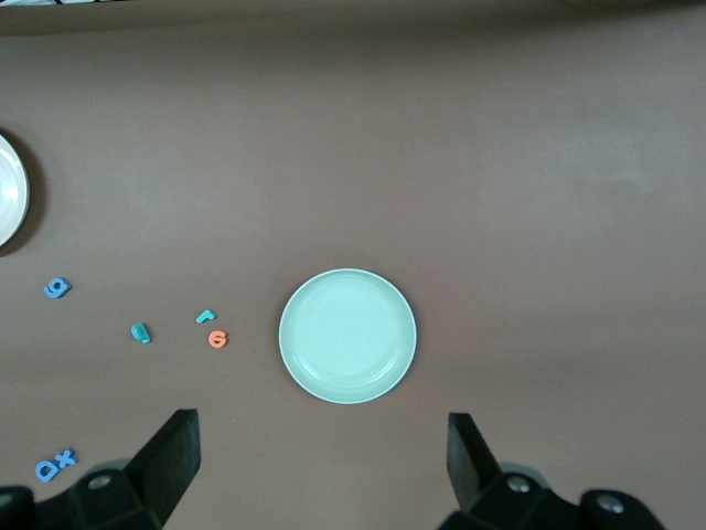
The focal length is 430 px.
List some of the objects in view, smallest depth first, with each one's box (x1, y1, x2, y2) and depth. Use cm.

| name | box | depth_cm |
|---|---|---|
| white plate | [0, 136, 29, 246] | 60.9 |
| turquoise plate | [279, 269, 416, 404] | 63.8 |
| orange plastic number | [208, 330, 228, 349] | 63.8 |
| blue plastic letter | [55, 448, 77, 469] | 64.9 |
| blue plastic letter | [35, 460, 58, 483] | 65.1 |

